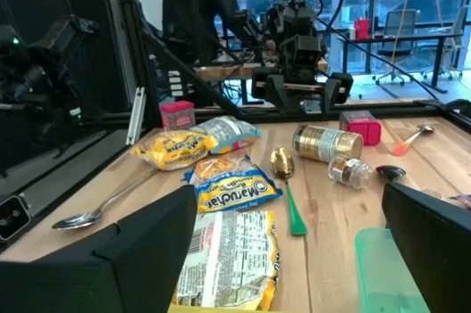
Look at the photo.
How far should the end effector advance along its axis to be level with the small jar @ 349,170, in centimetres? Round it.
~29 centimetres
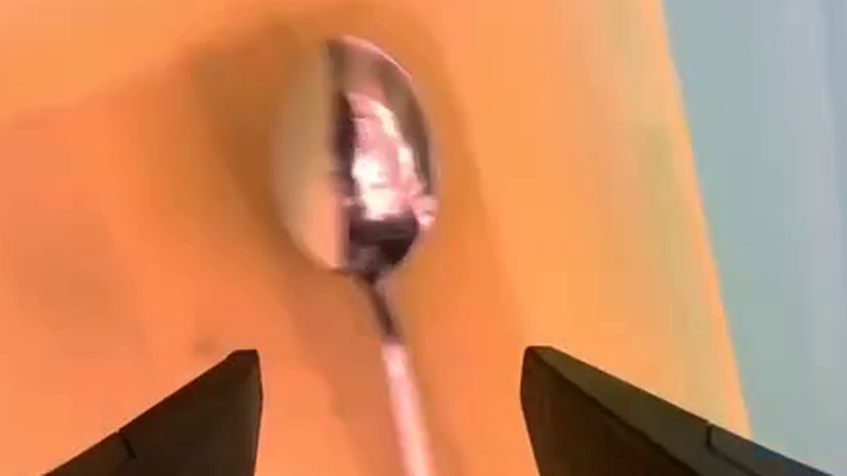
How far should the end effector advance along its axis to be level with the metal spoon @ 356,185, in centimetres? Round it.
~3 centimetres
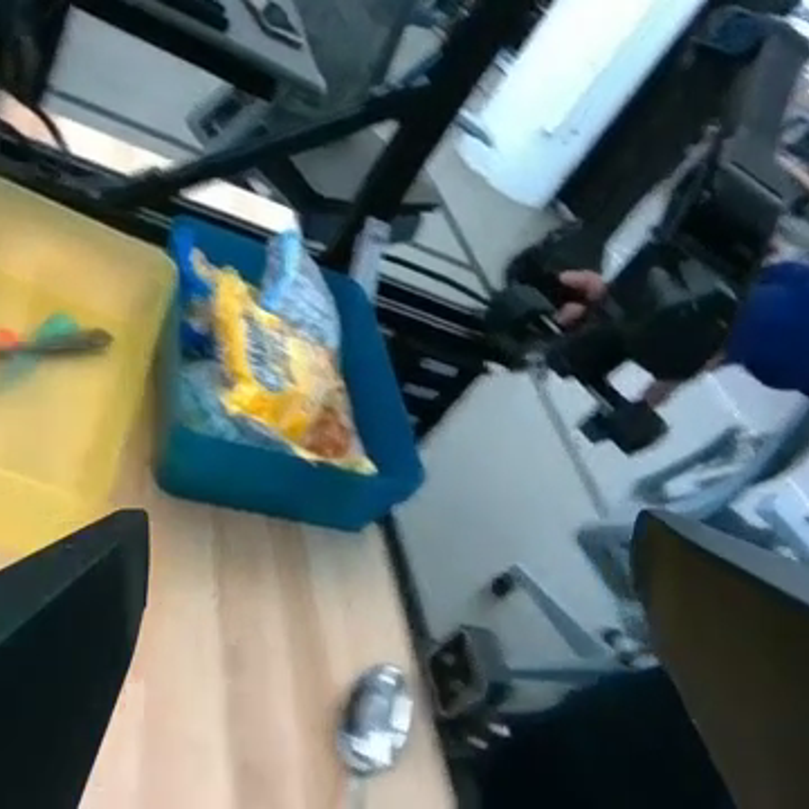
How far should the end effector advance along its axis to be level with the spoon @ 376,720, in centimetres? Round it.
~23 centimetres
